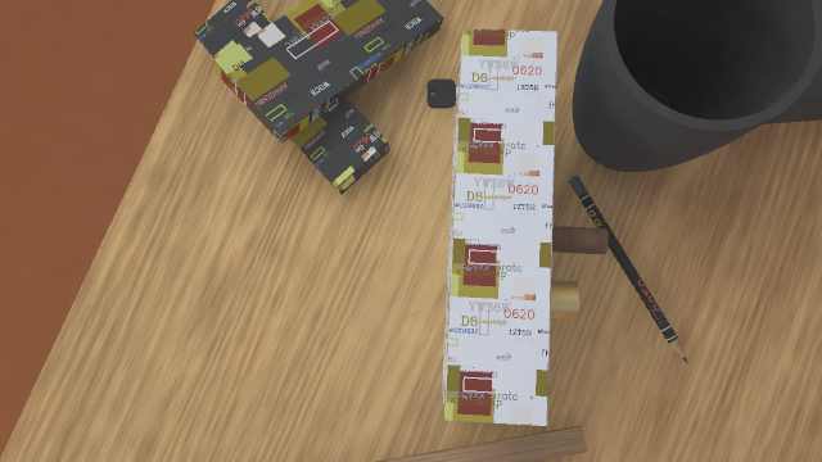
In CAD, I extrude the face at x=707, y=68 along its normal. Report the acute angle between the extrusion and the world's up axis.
83 deg
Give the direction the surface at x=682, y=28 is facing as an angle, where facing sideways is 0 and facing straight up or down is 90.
7 deg
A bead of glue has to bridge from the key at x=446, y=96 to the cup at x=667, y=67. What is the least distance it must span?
5.8 centimetres
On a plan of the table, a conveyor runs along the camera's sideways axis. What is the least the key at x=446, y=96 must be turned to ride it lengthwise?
0 deg
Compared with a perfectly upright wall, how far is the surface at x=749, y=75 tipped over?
4 deg
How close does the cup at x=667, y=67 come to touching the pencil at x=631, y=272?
1.5 centimetres
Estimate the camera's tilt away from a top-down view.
8 deg
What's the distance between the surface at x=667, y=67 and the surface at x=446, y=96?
14.1 centimetres
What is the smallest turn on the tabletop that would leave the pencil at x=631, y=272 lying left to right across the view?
60 deg
